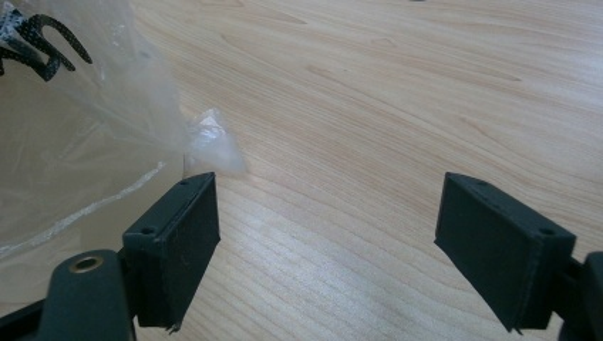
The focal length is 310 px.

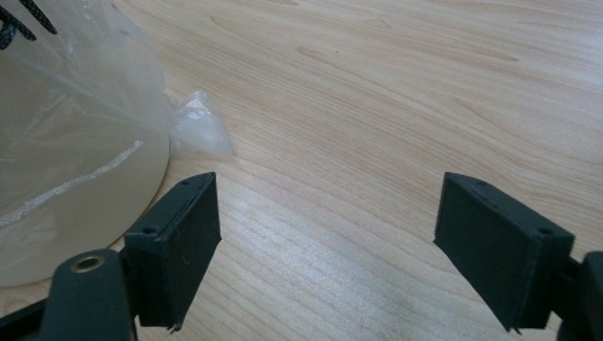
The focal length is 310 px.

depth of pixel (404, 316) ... 13.0 cm.
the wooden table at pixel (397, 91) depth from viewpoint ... 19.8 cm.
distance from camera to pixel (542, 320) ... 6.8 cm.
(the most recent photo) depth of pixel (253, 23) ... 25.3 cm.
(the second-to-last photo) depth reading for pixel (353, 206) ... 16.8 cm.
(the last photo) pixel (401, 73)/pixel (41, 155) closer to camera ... Pixel (41, 155).
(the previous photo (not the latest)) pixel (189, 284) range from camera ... 7.5 cm.
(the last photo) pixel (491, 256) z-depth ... 7.5 cm.
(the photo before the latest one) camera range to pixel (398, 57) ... 23.6 cm.
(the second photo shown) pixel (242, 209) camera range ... 16.3 cm.
